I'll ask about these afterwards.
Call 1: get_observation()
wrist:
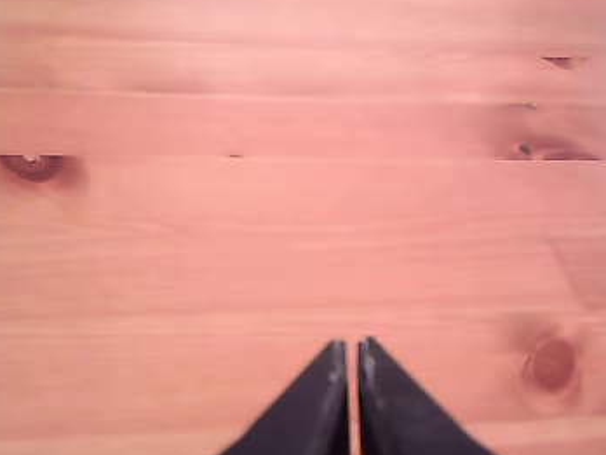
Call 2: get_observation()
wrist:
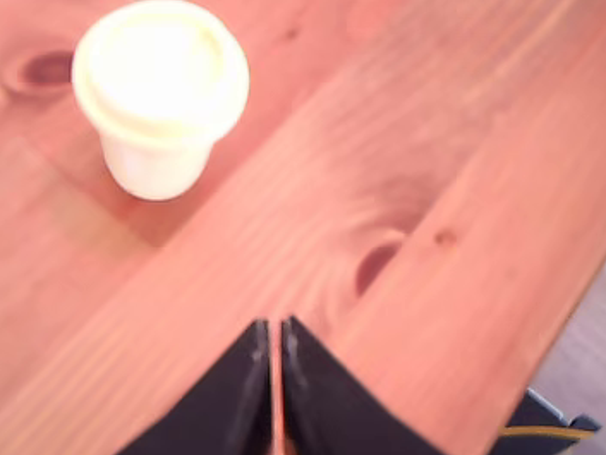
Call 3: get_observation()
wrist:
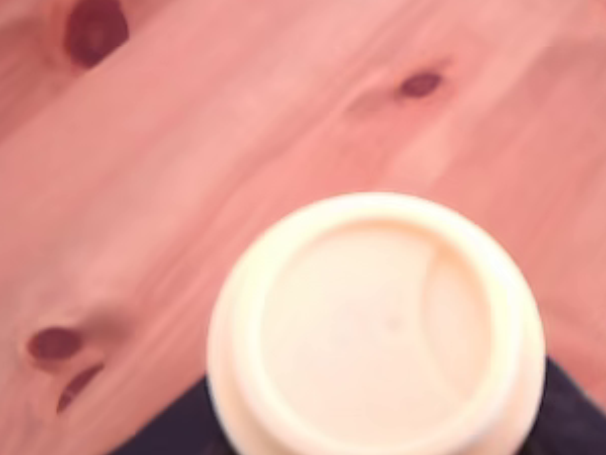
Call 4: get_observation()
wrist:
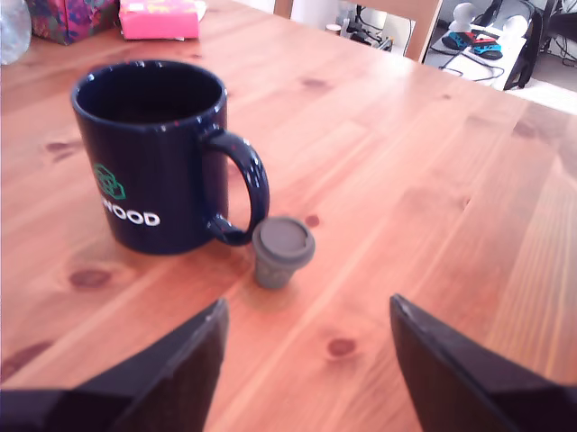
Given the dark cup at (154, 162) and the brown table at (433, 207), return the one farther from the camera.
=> The brown table.
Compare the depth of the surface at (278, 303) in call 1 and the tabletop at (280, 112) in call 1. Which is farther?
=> The tabletop at (280, 112) in call 1.
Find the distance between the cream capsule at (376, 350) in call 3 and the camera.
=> 10.2 cm.
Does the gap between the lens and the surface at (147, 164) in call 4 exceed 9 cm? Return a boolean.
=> True
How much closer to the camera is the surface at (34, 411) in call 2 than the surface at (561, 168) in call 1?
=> 21.8 cm.
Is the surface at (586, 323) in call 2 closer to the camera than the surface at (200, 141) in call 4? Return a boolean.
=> False
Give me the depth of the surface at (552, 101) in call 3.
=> 35.0 cm.
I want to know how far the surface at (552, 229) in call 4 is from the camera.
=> 31.7 cm.
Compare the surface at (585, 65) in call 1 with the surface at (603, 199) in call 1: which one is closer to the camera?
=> The surface at (603, 199) in call 1.
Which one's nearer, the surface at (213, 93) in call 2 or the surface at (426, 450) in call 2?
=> The surface at (426, 450) in call 2.
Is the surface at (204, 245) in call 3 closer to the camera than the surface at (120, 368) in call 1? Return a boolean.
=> False
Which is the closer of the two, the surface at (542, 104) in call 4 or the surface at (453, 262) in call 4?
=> The surface at (453, 262) in call 4.
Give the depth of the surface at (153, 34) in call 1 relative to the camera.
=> 42.1 cm.
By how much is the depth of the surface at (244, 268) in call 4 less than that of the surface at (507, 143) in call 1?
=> 13.2 cm.
